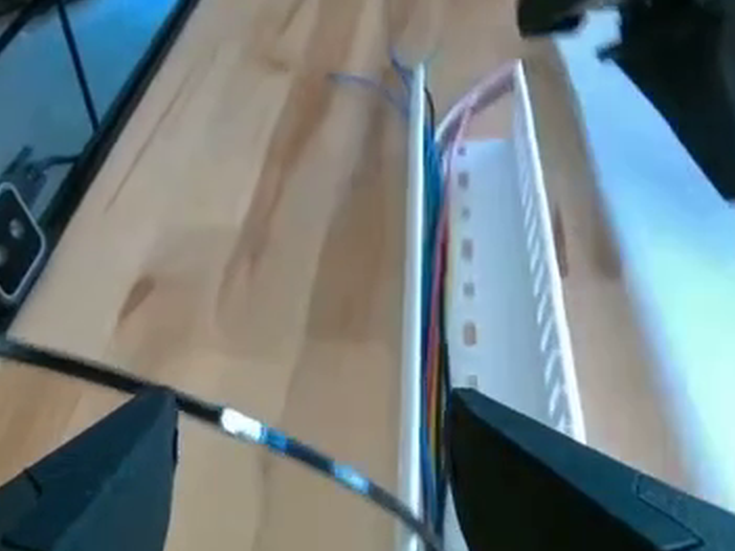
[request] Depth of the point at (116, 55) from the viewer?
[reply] 200.6 centimeters
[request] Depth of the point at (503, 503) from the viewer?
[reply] 8.8 centimeters
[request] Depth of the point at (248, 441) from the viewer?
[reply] 25.3 centimeters
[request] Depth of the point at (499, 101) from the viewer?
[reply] 40.3 centimeters
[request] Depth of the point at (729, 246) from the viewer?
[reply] 32.0 centimeters
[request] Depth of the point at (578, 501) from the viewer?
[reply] 7.3 centimeters
